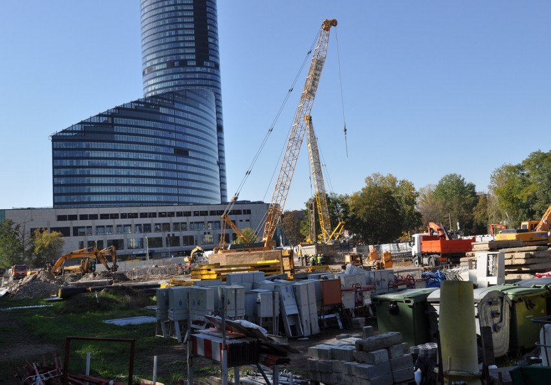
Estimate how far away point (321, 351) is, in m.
7.578
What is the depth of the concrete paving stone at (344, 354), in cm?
727.0
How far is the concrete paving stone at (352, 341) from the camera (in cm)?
796.9
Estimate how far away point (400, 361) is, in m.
7.121
